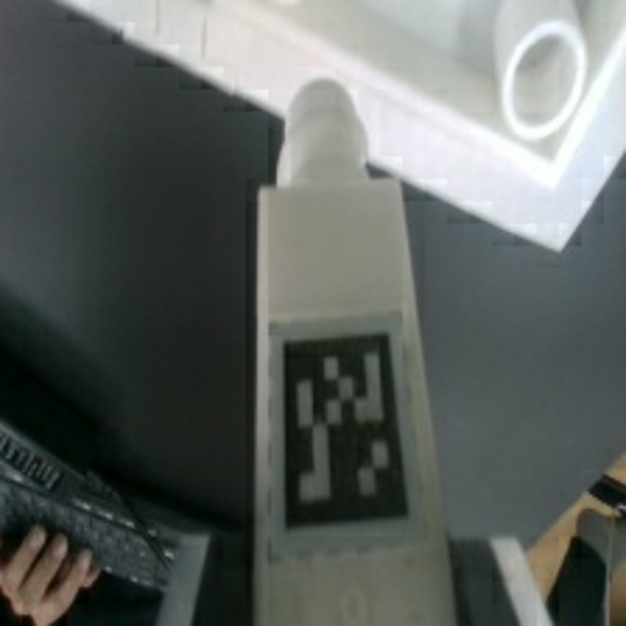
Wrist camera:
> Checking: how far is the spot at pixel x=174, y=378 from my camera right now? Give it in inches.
About 14.4 inches from the camera.
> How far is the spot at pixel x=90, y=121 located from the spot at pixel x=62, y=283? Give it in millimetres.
I'd say 102 millimetres.
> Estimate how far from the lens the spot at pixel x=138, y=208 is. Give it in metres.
I'd estimate 0.282 metres.
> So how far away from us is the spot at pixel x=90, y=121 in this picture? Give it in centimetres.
I'd say 25.5 centimetres.
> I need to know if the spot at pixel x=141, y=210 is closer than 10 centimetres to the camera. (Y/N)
N
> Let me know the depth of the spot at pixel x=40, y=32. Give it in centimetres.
Looks like 23.2 centimetres.
